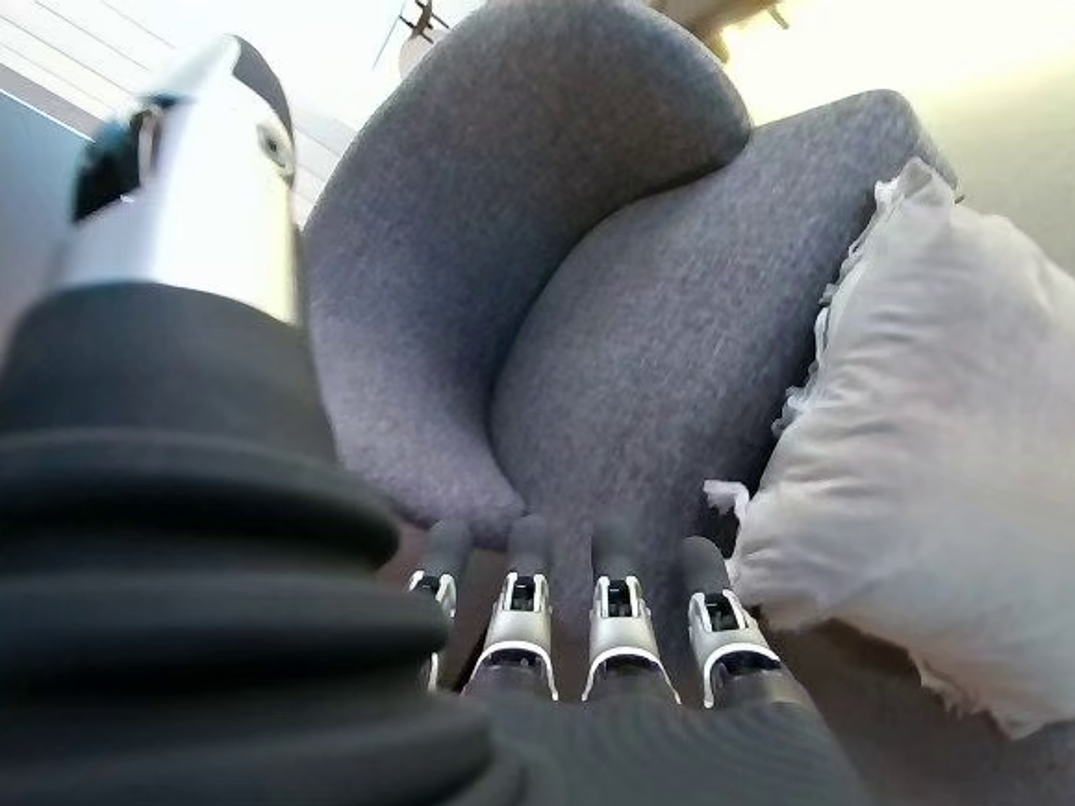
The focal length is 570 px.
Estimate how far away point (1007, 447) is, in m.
0.44
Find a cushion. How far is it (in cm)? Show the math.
Pixel: (970, 499)
Opposite edges: (902, 643), (1067, 276)
Apparent size = sqrt((1067 - 902)^2 + (643 - 276)^2) = 402 px
True size ≈ 31.9 cm
Distance = focal length * true size / apparent size = 570 * 31.9 / 402 = 45.2 cm
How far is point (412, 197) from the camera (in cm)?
94.3
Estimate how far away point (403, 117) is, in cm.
92.4
